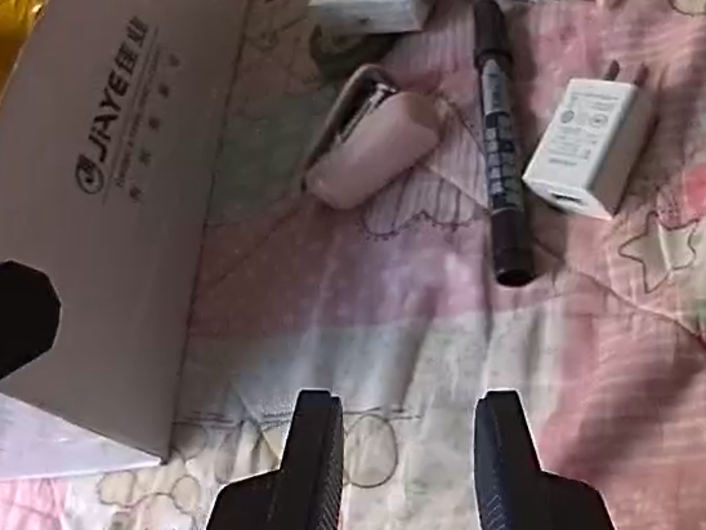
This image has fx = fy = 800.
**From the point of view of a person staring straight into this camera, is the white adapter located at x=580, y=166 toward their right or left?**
left

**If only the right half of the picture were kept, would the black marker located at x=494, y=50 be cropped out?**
no

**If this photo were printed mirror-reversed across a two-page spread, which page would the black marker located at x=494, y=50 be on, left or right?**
left

